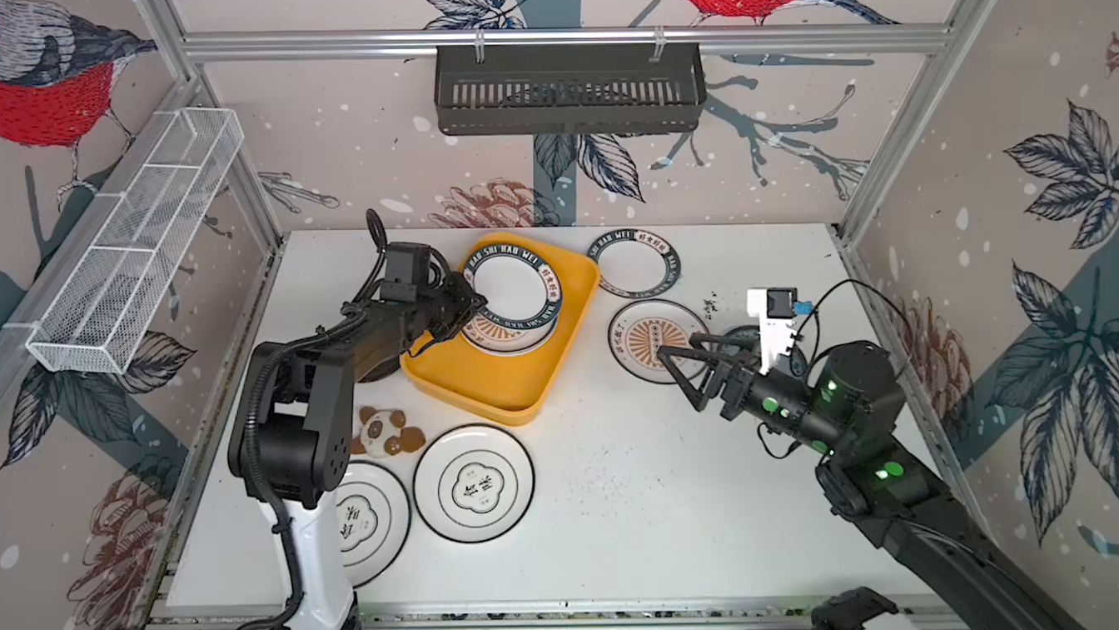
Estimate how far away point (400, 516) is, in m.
0.861
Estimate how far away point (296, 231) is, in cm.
124.5
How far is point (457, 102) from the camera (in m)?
0.941
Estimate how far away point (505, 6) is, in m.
0.935
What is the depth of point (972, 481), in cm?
93.4
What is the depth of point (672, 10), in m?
0.937
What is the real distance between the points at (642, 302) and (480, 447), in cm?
39.4
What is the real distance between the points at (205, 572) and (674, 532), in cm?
65.4
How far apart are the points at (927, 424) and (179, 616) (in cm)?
117.2
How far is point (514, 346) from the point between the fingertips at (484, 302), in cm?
9.1
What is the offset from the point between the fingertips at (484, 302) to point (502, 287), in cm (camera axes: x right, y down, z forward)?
2.5, -2.5, 9.2
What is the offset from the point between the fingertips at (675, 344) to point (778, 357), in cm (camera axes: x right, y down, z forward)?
9.5, 0.8, -6.5
